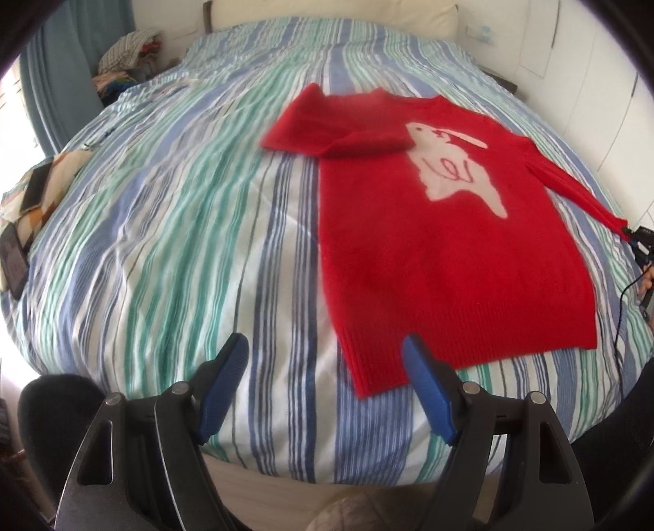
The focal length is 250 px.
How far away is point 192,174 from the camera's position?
26.6 cm

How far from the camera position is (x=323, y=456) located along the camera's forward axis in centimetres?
13.3

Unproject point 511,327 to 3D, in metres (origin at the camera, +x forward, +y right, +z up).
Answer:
(0.163, 0.155, -0.047)

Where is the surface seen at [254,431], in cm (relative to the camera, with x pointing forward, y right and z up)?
(13.7, -4.6, -10.6)

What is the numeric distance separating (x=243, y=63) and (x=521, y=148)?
3.076 ft

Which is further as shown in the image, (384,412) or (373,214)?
(373,214)

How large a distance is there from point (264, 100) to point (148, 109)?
414 mm

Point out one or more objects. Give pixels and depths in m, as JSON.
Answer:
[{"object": "striped bed", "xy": [163, 244], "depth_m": 0.206}, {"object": "red rabbit sweater", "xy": [429, 244], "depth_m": 0.205}]

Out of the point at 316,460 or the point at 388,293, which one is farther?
the point at 388,293

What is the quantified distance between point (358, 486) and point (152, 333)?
197mm

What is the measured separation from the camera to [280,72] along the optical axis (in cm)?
52.6

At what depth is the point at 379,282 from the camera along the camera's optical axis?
18.7cm

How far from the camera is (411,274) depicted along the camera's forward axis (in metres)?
0.190

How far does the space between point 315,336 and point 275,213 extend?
120mm

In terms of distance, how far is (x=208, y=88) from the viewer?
49.2 centimetres

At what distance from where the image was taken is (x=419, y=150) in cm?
29.3

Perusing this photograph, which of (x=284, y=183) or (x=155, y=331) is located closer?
(x=155, y=331)

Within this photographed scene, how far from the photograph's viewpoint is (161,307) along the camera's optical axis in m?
0.173
